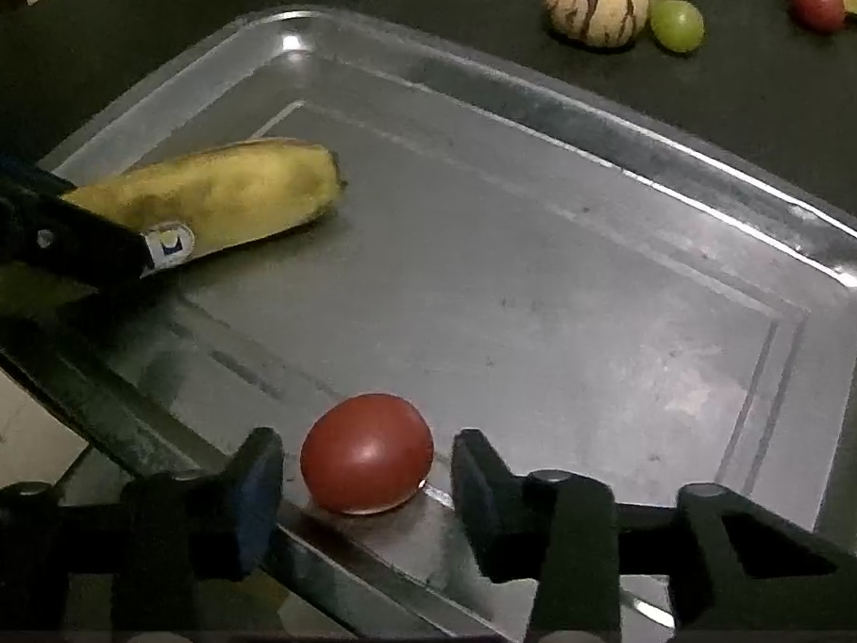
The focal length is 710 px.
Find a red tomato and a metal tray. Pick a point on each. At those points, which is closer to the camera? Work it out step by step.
Red tomato: at (366, 454), depth: about 14.6 cm
Metal tray: at (571, 279), depth: about 24.5 cm
Compare the depths: 14.6 < 24.5
Closer to the camera: red tomato
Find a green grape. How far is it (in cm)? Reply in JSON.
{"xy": [676, 20], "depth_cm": 32.7}
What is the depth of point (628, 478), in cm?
19.6
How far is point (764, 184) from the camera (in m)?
0.252
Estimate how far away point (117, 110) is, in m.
0.295
